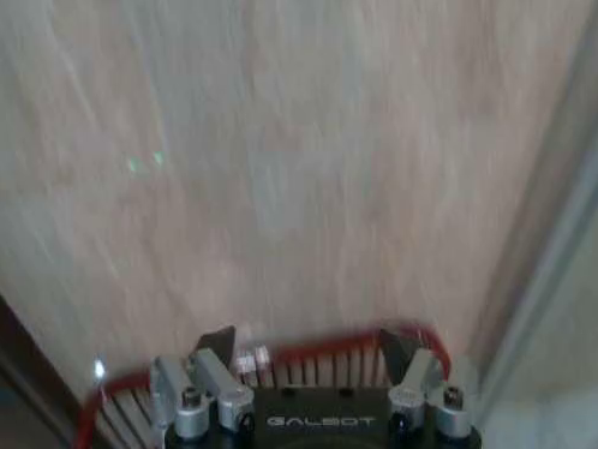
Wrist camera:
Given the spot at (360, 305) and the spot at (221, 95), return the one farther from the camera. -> the spot at (360, 305)
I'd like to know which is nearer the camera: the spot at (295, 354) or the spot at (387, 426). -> the spot at (387, 426)
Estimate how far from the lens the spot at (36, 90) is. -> 250mm
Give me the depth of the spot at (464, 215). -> 366mm
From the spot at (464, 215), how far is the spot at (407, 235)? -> 53mm
